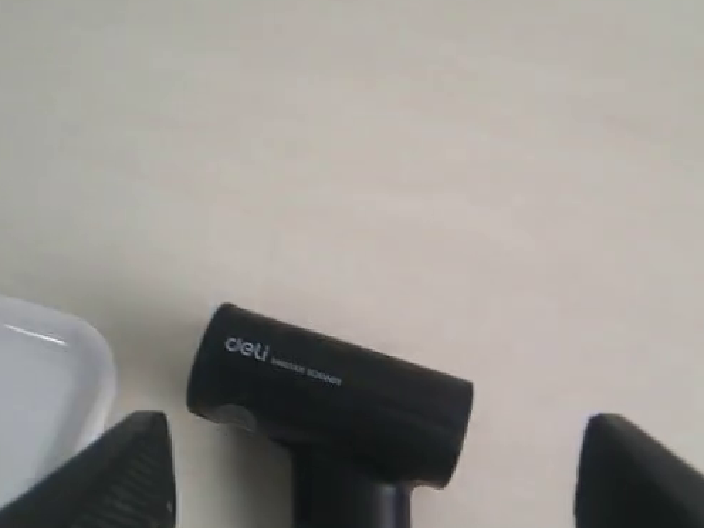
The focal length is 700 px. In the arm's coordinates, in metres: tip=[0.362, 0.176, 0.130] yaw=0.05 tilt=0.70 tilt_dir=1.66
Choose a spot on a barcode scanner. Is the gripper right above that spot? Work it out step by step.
Barcode scanner: pixel (371, 425)
Spot straight below the gripper: (377, 489)
Gap right in the picture ≈ -0.002 m
Gap up in the picture ≈ 0.018 m
Picture right, in the arm's axes = (cos(yaw), sin(yaw)) = (cos(0.05), sin(0.05)) = (0.999, 0.050)
Picture up, in the arm's axes = (-sin(yaw), cos(yaw)) = (-0.050, 0.999)
Move = gap right × picture right + gap up × picture up = -0.002 × (0.999, 0.050) + 0.018 × (-0.050, 0.999) = (-0.003, 0.018) m
Goal = tip + move = (0.362, 0.176) + (-0.003, 0.018) = (0.359, 0.194) m
Distance to move = √((-0.003)² + 0.018²) = 0.018 m
Lined up (within 0.02 m)? 0.018 < 0.02, so yes
